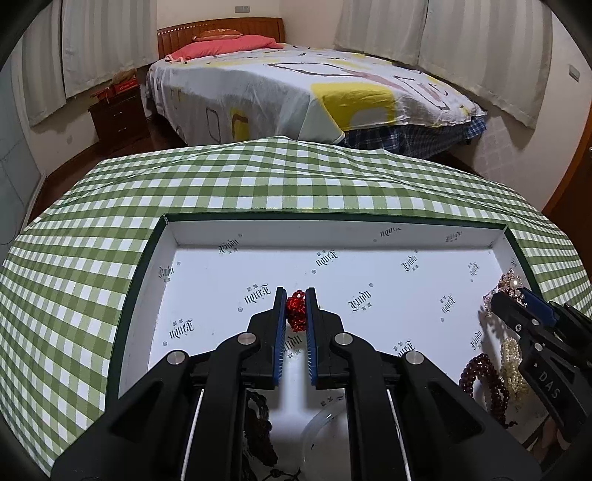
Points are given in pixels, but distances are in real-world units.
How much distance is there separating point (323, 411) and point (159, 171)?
299 millimetres

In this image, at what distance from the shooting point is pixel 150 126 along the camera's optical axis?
1584 millimetres

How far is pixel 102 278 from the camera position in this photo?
15.1cm

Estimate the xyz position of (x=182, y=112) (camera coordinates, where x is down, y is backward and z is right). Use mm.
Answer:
(-573, -823, -517)

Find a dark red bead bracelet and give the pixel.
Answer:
(485,381)

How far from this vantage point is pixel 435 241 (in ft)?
0.597

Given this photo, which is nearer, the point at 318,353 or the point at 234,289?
the point at 318,353

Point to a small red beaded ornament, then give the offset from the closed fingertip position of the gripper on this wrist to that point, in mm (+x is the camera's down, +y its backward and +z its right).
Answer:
(296, 310), offset (4, 10, 0)

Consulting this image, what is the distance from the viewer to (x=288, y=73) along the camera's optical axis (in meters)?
0.375

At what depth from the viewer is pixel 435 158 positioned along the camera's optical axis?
32.16 inches

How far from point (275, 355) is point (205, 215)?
0.395 feet

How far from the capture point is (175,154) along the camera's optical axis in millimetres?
327

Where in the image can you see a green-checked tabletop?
(258,184)

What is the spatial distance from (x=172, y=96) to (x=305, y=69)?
0.862 meters

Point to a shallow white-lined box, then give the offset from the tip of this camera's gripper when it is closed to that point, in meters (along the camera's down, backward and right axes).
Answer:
[333, 236], offset (-0.036, -0.044, 0.028)

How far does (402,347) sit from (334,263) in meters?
0.083

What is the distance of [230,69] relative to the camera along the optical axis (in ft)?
1.413

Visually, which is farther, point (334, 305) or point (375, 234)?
point (375, 234)

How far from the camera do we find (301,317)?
4.73 inches

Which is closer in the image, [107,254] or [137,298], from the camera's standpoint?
[137,298]

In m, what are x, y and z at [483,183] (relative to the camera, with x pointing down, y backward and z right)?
(-0.111, -0.332, 0.371)
